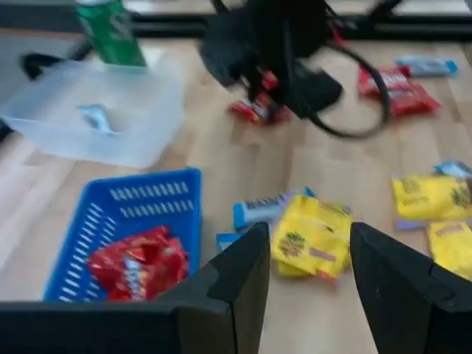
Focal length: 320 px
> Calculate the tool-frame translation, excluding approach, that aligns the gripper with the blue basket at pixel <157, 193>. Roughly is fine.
left 14 centimeters, then down 7 centimeters
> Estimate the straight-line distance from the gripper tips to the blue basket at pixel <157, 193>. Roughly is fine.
25 centimeters
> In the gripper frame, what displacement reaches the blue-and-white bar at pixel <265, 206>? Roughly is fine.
left 3 centimeters, then down 8 centimeters, then forward 21 centimeters
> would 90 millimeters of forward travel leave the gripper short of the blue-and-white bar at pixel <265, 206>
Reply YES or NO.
YES
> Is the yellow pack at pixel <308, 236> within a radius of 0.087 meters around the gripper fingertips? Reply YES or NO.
NO
